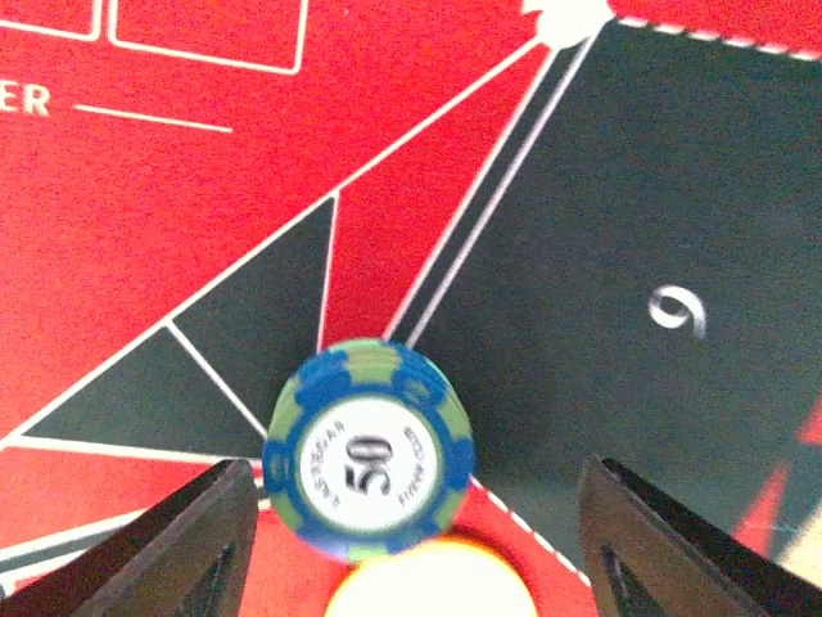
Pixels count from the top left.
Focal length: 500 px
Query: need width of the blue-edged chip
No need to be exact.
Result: Around 40 mm across.
